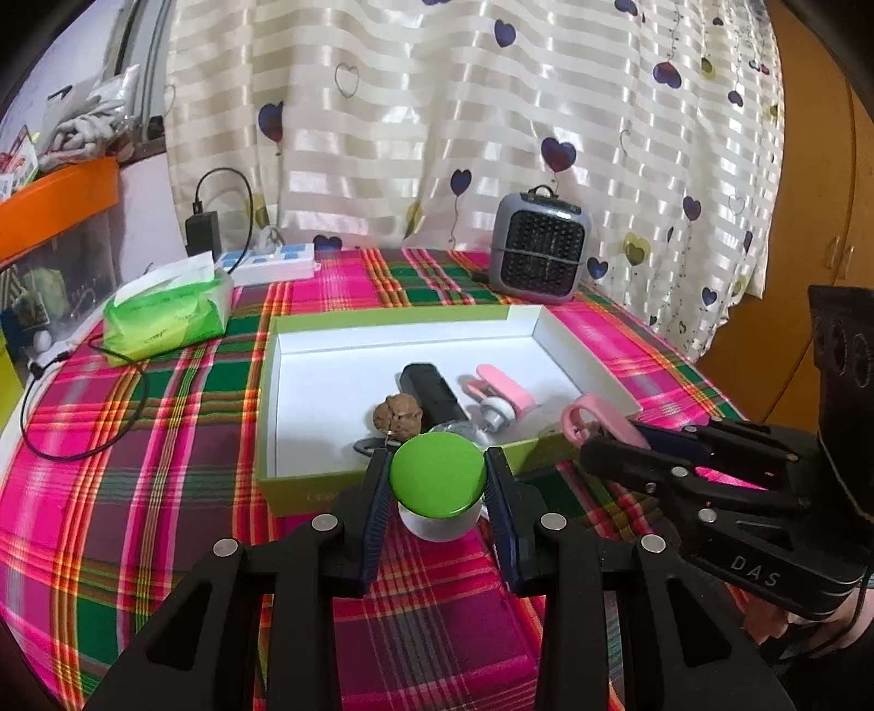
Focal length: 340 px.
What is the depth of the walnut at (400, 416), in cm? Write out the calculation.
Physical size ≈ 2.6 cm
Edges: (379, 429), (419, 406)
Apparent size = √((419 − 379)² + (429 − 406)²) = 46 px
Distance = focal length × physical size / apparent size = 340 × 2.6 / 46 = 19.2 cm
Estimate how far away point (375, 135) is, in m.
0.385
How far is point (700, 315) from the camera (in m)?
0.694
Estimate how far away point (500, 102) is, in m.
0.379
